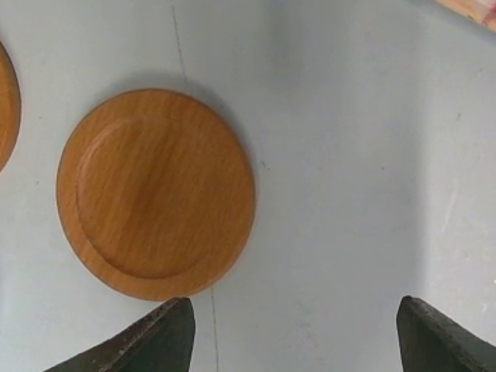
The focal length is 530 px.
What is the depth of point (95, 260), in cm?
23.2
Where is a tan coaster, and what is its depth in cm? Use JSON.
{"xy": [155, 197], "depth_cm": 22.3}
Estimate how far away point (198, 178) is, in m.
0.218
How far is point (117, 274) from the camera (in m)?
0.230
